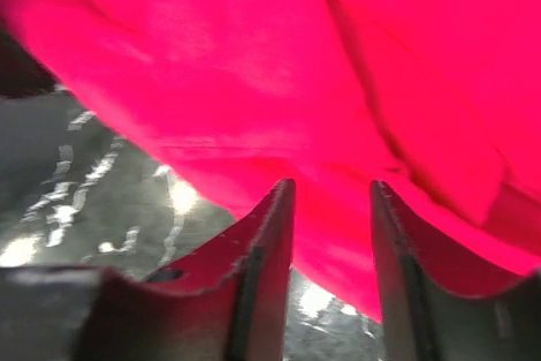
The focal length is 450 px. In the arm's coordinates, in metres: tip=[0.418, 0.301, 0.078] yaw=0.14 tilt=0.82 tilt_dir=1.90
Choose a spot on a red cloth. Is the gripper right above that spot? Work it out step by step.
Red cloth: pixel (461, 28)
Going straight down, the gripper lands at: (351, 171)
Gap right in the image ≈ 0.045 m
Gap up in the image ≈ 0.058 m
Image right, in the arm's axes = (cos(yaw), sin(yaw)) = (cos(0.14), sin(0.14)) = (0.990, 0.140)
Image up, in the arm's axes = (-sin(yaw), cos(yaw)) = (-0.140, 0.990)
Move = gap right × image right + gap up × image up = 0.045 × (0.990, 0.140) + 0.058 × (-0.140, 0.990) = (0.036, 0.064) m
New position = tip + move = (0.418, 0.301) + (0.036, 0.064) = (0.454, 0.365) m
Distance to move = √(0.036² + 0.064²) = 0.073 m
Lined up (within 0.02 m)? 0.073 ≥ 0.02, so no
